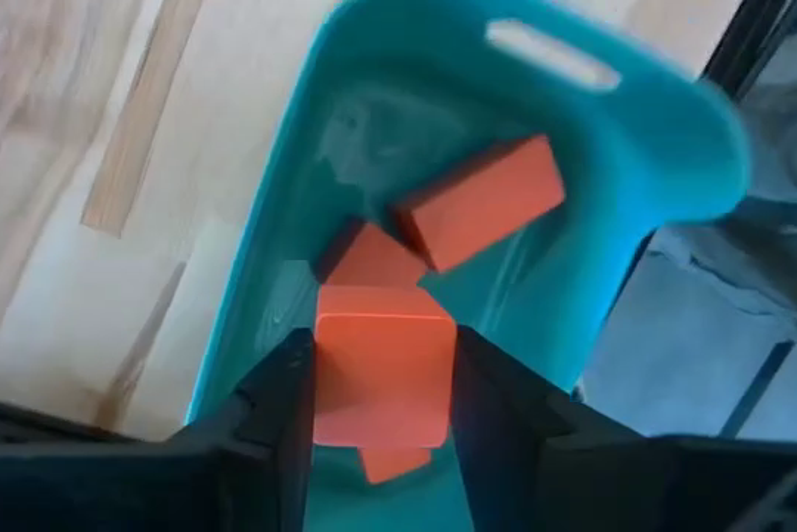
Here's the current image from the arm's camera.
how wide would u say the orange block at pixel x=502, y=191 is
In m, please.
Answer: 0.031m
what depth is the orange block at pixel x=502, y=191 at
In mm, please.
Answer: 185mm
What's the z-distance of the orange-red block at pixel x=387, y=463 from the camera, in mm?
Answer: 217mm
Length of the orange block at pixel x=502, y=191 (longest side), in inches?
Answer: 2.5in
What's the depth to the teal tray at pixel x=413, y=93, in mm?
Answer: 199mm
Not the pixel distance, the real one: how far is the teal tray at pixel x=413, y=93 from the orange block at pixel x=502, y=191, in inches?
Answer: 2.2in
